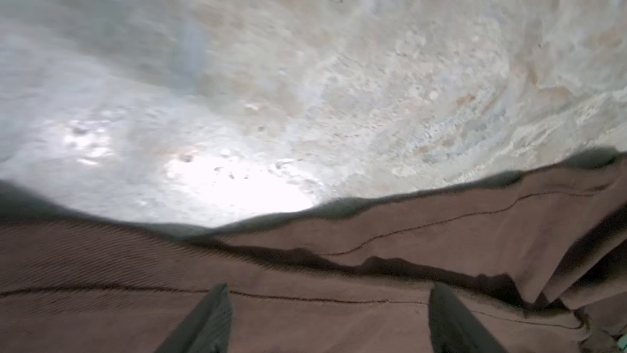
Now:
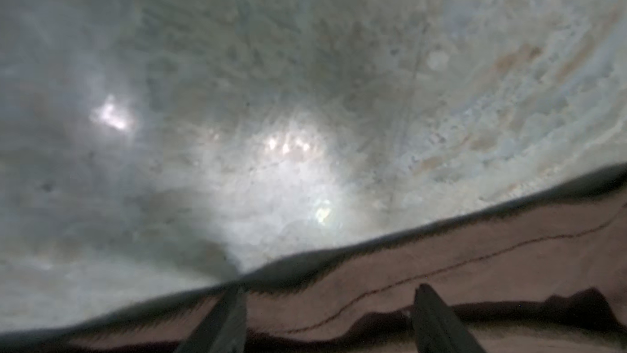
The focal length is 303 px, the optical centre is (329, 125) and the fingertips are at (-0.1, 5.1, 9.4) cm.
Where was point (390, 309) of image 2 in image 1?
[387, 256]
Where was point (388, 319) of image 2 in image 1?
[384, 262]
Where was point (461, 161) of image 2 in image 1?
[437, 151]
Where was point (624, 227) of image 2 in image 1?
[520, 217]
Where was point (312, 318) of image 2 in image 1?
[345, 247]
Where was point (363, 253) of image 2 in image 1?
[380, 204]
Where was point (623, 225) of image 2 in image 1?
[519, 215]
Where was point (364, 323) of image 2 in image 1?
[372, 262]
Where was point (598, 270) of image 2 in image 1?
[509, 254]
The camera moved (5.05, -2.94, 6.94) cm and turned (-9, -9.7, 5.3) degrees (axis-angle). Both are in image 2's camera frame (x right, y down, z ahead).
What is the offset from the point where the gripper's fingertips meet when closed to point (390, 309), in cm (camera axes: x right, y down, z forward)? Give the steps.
Same point in image 1: (387, 256)
Lens distortion: small
With the camera's turn undone = (387, 256) rotated by (9, 9.7, -5.3) degrees = (448, 200)
Shift in y = 200 - 309 = -109 px
Pixels from centre = 200 - 125 = 75 px
Depth = (focal length * move down - pixels from centre * move ahead) / shift = (303 * (-2.94) - 75 * 6.94) / (-109) = (-890.82 - 520.5) / (-109) = -1411.32 / (-109) = 12.9 cm
Right of the camera ~ 2.6 cm
Down from the camera ~ 7.3 cm
From the fingertips = (right, down, depth) - fingertips = (2.6, 7.3, 12.9) - (-0.1, 5.1, 9.4) = (2.7, 2.2, 3.5) cm
Would the fingertips close on that exact spot? no
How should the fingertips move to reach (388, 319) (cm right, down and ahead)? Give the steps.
Same point in image 1: (384, 262)
Lens distortion: small
With the camera's turn undone = (384, 262) rotated by (9, 9.7, -5.3) degrees = (445, 205)
Shift in y = 205 - 319 = -114 px
Pixels from centre = 205 - 125 = 80 px
Depth = (focal length * move down - pixels from centre * move ahead) / shift = (303 * (-2.94) - 80 * 6.94) / (-114) = (-890.82 - 555.2) / (-114) = -1446.02 / (-114) = 12.7 cm
Right of the camera ~ 2.5 cm
Down from the camera ~ 7.6 cm
From the fingertips = (right, down, depth) - fingertips = (2.5, 7.6, 12.7) - (-0.1, 5.1, 9.4) = (2.6, 2.5, 3.3) cm
Would the fingertips close on that exact spot? no
